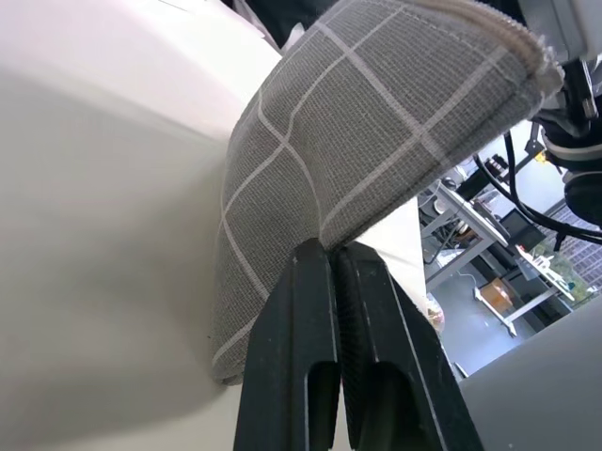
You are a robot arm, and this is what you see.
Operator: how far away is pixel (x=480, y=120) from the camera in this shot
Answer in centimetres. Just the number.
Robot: 7.1
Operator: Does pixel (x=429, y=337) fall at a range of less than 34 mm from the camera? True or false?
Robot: False.
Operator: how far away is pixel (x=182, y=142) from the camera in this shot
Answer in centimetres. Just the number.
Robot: 21.2
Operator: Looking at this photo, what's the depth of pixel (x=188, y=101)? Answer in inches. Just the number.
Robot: 10.0
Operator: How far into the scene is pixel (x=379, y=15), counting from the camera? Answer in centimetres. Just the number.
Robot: 10.6
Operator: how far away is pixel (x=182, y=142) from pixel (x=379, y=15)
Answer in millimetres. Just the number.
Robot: 139
